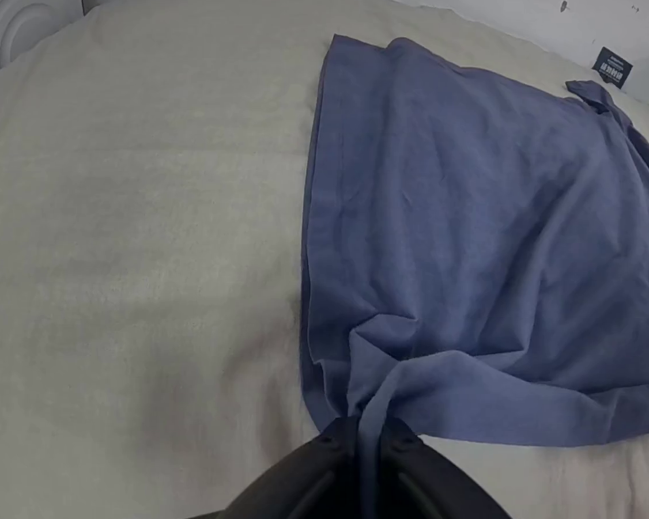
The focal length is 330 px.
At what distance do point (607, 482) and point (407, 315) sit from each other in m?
0.16

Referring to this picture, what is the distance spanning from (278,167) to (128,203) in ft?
0.34

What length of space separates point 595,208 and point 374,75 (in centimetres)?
26.0

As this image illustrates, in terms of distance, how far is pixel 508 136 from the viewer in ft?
0.89

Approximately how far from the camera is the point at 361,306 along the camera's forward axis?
0.16 m

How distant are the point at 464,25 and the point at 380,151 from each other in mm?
704

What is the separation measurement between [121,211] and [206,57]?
244mm

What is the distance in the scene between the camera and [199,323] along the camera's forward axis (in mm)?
153

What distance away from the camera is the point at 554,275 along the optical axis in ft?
0.59

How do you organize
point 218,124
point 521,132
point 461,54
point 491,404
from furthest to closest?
point 461,54 > point 521,132 > point 218,124 > point 491,404

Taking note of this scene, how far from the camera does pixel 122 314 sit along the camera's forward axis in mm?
151

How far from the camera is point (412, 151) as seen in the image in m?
0.23

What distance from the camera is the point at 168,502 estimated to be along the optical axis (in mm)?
105

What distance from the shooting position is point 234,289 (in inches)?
6.48

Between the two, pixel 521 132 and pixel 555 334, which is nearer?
pixel 555 334

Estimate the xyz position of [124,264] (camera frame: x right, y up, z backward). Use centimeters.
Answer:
(-11.5, -0.1, -16.8)

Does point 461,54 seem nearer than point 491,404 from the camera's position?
No

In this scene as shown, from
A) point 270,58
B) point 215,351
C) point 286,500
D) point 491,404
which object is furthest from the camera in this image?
point 270,58

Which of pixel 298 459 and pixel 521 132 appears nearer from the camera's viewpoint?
pixel 298 459

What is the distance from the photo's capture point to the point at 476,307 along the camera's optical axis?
165 millimetres

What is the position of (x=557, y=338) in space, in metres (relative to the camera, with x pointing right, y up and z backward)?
(0.136, -0.046, -0.155)

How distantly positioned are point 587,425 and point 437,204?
166mm

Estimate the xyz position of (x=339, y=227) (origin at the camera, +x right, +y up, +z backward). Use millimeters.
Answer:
(9, 19, -188)
